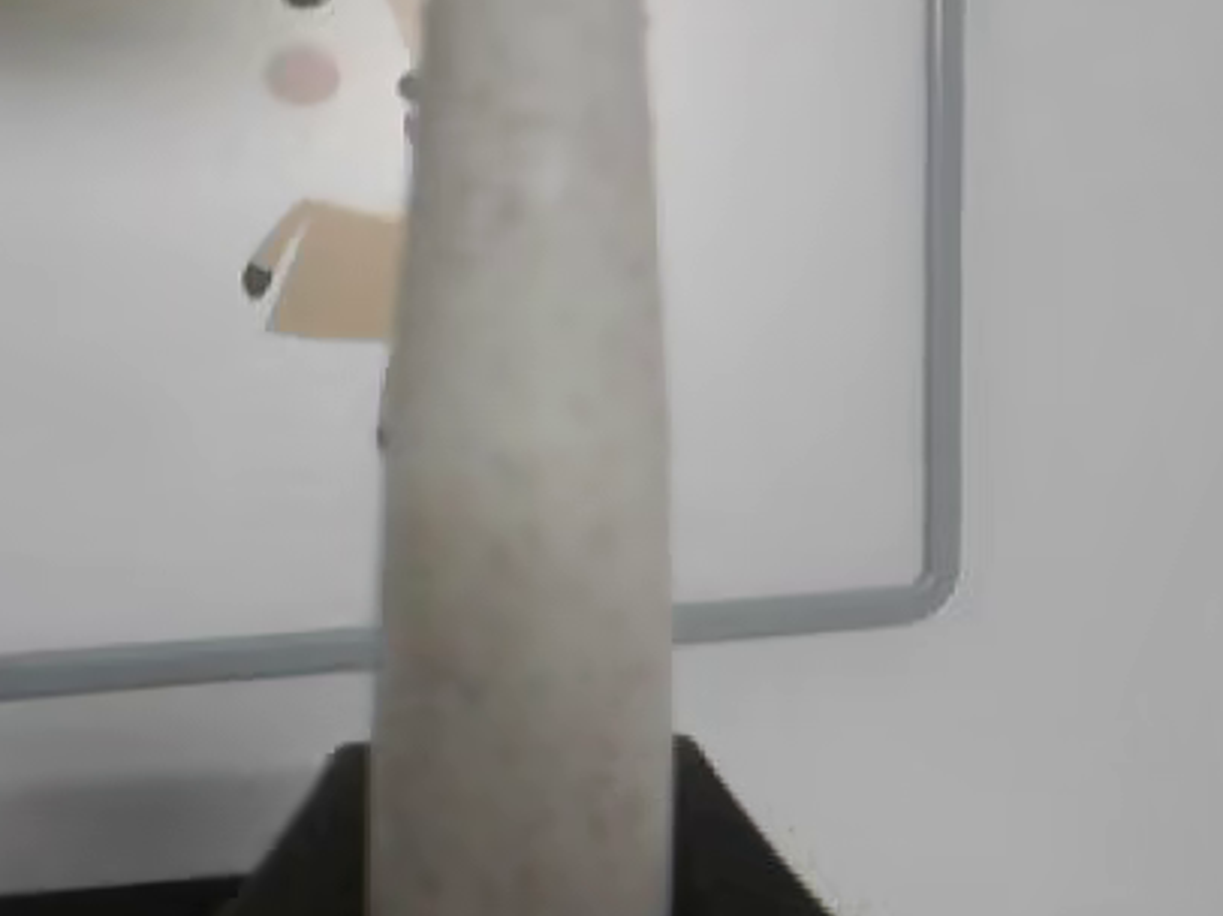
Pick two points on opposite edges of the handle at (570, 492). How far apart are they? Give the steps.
Real size ≈ 1.8 cm
Edge pixels: (387, 492), (670, 492)
Size in pixels = 670 − 387 = 283 px
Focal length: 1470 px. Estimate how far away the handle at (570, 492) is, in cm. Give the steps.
Distance from the camera = focal length × real size / size in pixels = 1470 × 1.8 / 283 = 9.3 cm
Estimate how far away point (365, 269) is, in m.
0.276
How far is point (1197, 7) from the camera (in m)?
0.305
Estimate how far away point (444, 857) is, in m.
0.087
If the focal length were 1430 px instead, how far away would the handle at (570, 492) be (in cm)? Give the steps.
Distance from the camera = focal length × real size / size in pixels = 1430 × 1.8 / 283 = 9.1 cm
